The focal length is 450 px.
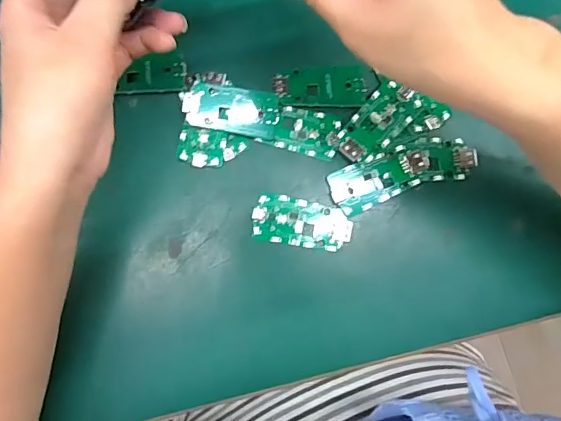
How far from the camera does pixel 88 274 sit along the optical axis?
0.964 ft

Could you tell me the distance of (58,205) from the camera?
19.1 cm

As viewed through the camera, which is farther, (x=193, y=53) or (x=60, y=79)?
(x=193, y=53)

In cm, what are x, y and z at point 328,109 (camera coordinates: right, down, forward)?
(3.2, -7.1, 30.9)

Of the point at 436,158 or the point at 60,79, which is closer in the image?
the point at 60,79

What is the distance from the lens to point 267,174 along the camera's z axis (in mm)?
305

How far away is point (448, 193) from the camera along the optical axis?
0.32 metres

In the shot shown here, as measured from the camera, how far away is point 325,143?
311mm

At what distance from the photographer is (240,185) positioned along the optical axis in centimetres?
30.2

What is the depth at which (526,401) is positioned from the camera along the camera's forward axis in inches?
42.78

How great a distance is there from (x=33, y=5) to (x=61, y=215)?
0.323ft

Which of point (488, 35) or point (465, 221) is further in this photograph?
point (465, 221)

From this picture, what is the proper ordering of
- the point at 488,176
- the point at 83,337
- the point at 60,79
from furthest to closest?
the point at 488,176 → the point at 83,337 → the point at 60,79

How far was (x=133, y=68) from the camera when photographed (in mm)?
299

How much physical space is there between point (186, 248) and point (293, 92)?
0.13m

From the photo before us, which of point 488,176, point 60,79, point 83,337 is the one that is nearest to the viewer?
point 60,79

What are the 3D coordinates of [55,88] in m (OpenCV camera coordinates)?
(-0.094, -0.051, 0.176)

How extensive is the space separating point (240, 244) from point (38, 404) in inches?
5.81

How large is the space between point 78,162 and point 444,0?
164 millimetres

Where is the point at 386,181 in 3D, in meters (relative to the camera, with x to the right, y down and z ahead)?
(0.070, -0.020, 0.307)

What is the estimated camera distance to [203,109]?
29.1 cm

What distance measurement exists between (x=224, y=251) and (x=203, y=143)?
2.92 inches

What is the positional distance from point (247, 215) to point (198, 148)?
56mm
